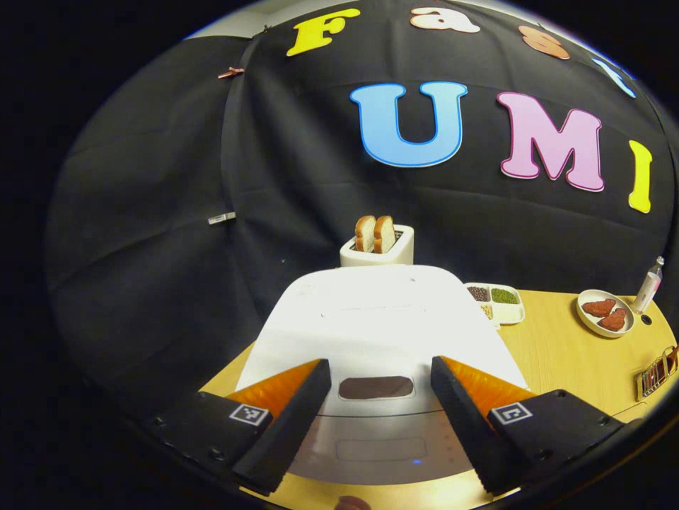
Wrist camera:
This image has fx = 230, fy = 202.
1. Which object, the surface at (424, 419) or the white rice cooker at (375, 318), has more distance to the camera? Answer in a sentence.
From the camera's viewpoint, the farther of the surface at (424, 419) and the white rice cooker at (375, 318) is the white rice cooker at (375, 318).
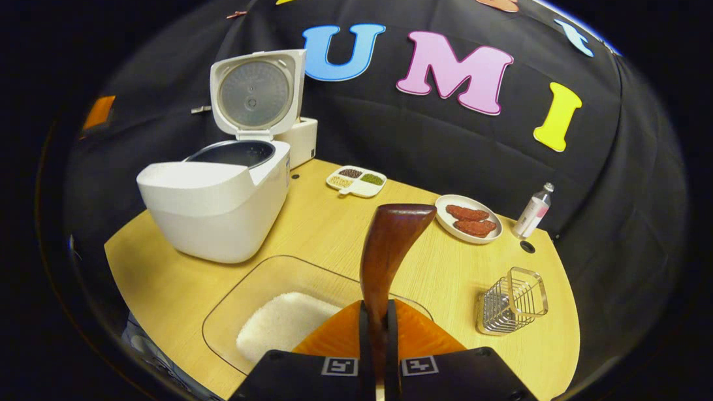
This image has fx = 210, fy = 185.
2. Which object, the rice cooker at (219, 198) or the plate at (450, 222), has more distance to the camera? Answer in a sentence.
From the camera's viewpoint, the farther of the rice cooker at (219, 198) and the plate at (450, 222) is the plate.
